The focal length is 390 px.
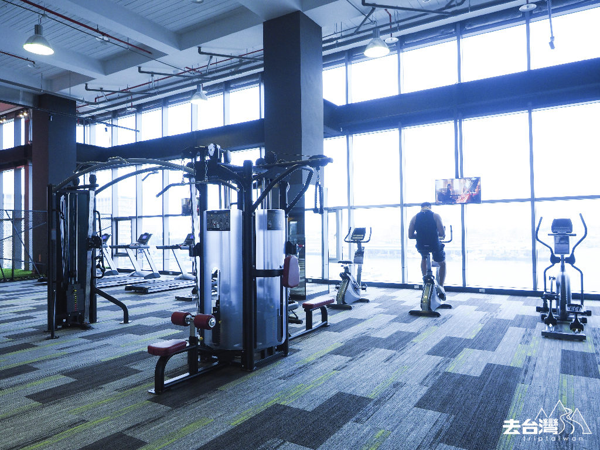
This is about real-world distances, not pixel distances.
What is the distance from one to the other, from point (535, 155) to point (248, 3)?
5709mm

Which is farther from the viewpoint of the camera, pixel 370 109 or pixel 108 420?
pixel 370 109

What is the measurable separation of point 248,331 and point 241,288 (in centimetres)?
38

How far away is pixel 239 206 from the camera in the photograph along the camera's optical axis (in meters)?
3.61

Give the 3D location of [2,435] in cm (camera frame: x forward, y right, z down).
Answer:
(235, -177, 125)

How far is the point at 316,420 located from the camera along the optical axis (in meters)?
2.49

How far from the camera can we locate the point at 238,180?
3.48 metres

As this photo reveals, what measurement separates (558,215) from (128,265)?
40.1ft

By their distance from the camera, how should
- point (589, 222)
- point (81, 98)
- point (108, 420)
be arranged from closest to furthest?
point (108, 420) < point (589, 222) < point (81, 98)

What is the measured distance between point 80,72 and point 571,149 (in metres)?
10.8

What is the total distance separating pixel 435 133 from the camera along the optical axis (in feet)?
26.4

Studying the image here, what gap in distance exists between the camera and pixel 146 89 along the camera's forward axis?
1089 cm

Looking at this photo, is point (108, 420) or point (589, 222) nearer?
point (108, 420)

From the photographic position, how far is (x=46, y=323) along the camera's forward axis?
5500 millimetres

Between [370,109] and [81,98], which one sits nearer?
[370,109]

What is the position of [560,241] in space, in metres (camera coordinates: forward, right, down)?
(4.87, 3.21, 0.20)

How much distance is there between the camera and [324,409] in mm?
2646

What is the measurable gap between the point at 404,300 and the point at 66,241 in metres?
5.27

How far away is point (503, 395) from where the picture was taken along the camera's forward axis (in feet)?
9.32

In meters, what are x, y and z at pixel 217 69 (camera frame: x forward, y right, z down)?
(9.26, -1.93, -3.65)

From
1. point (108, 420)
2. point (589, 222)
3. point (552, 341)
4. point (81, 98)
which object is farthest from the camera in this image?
point (81, 98)

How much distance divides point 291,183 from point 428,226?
2422 mm

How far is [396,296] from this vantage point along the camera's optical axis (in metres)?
7.21
